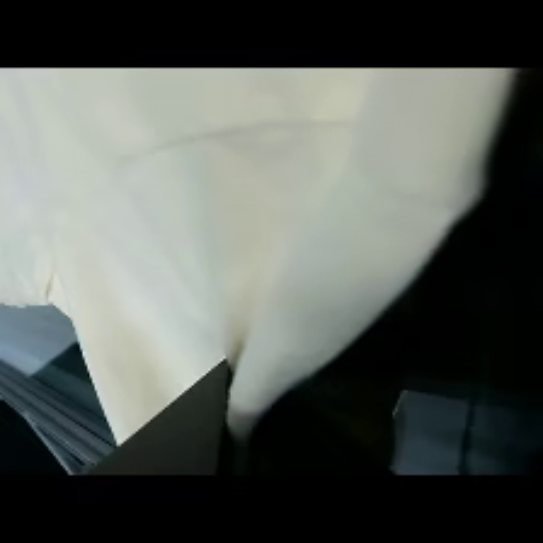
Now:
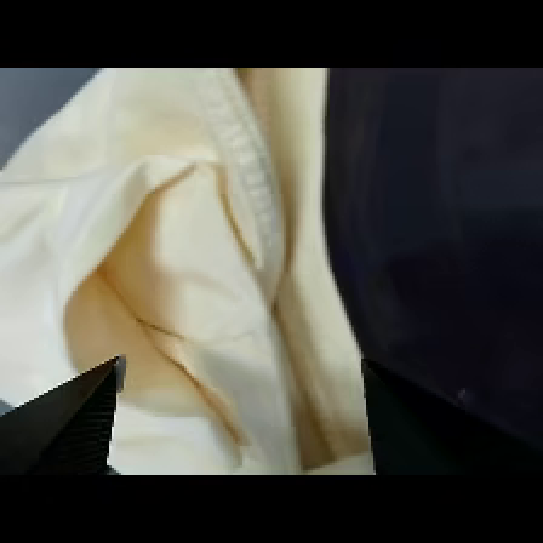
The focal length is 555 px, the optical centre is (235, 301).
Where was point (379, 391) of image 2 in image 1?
on the gripper
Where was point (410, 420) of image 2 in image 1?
on the gripper
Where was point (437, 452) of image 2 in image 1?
on the gripper
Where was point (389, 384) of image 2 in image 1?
on the gripper
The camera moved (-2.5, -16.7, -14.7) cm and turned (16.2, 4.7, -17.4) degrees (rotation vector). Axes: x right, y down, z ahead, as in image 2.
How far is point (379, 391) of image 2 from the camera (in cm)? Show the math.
In image 1: it moves with the camera, so can't triangulate
Estimated depth ~ 14.3 cm
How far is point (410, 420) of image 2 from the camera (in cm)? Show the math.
In image 1: it moves with the camera, so can't triangulate
Estimated depth ~ 12.2 cm
